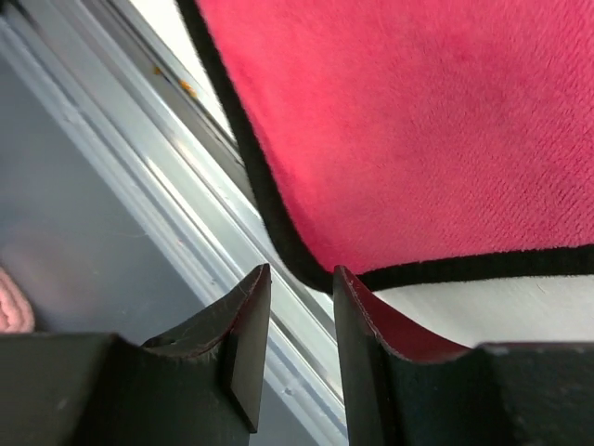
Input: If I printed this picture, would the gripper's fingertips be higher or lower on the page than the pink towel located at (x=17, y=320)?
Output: higher
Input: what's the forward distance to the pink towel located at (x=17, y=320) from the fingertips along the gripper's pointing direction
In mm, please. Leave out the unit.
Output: 85
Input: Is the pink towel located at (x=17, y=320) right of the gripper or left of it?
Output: left
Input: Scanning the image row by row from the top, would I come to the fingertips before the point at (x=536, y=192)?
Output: no
